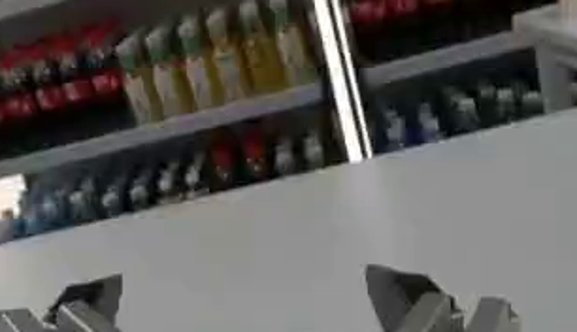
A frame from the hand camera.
Q: What's the range from the camera to point (161, 0) (cm)?
A: about 166 cm
Q: What is the depth value of point (313, 59) (cm)?
A: about 137 cm
Q: Please report the distance between the lens and point (66, 74). Use cm.
A: about 139 cm
Q: Say the depth of point (142, 251). Use cm.
A: about 56 cm
Q: What distance is point (427, 80) from the camera at (cm)?
A: about 155 cm
Q: Which is closer to where the photo was taken from, point (336, 187) or point (576, 300)?
A: point (576, 300)
